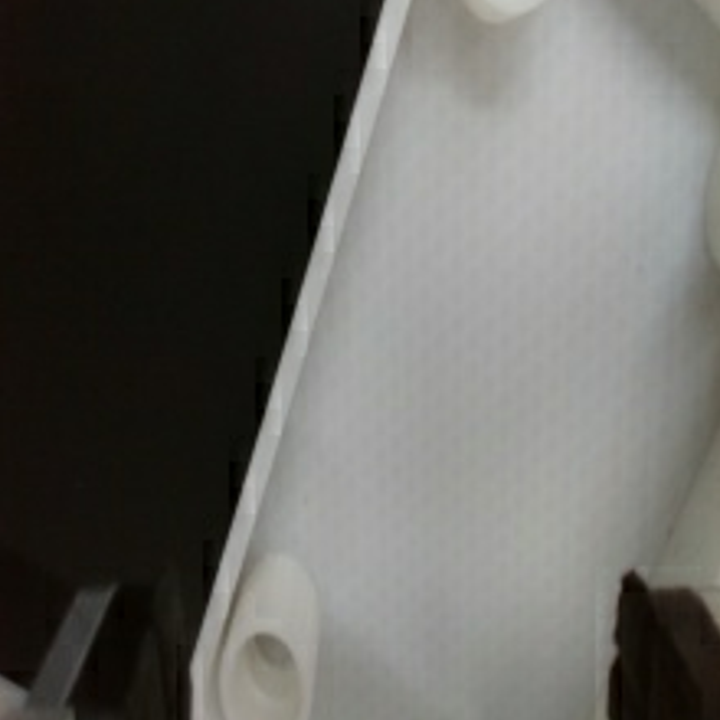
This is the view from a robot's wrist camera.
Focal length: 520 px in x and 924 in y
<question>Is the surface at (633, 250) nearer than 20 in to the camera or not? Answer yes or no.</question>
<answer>Yes</answer>
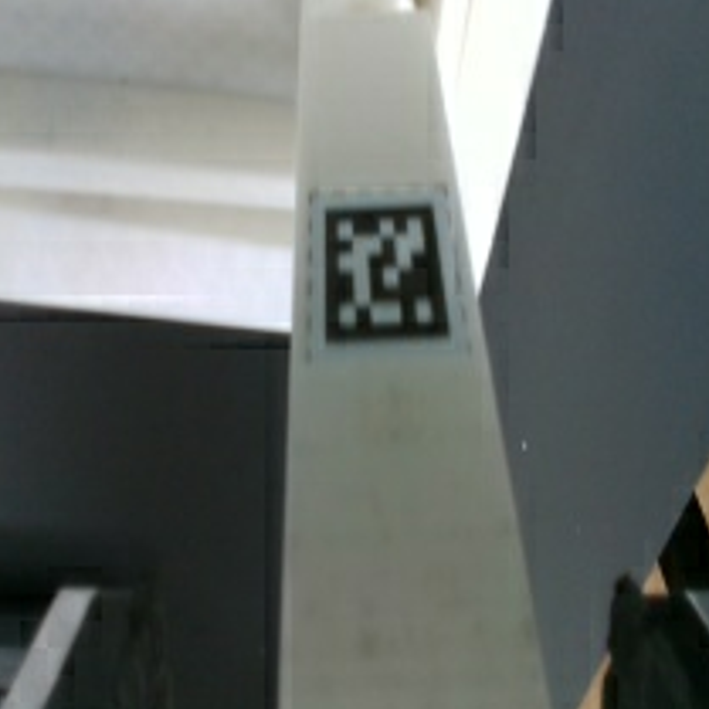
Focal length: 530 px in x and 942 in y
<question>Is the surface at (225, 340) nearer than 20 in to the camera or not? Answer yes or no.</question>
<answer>Yes</answer>
